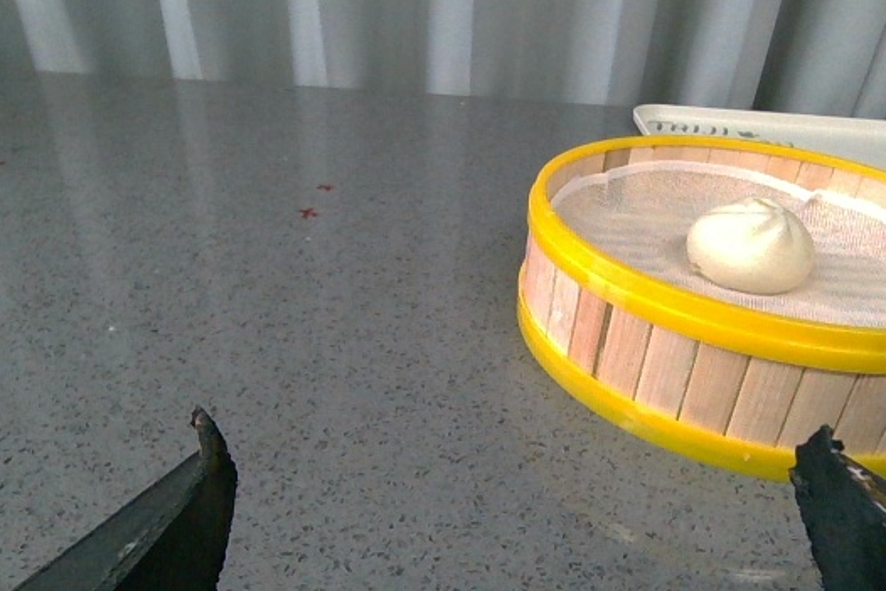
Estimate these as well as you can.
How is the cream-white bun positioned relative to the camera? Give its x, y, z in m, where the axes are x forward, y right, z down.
0.308, 0.139, -0.036
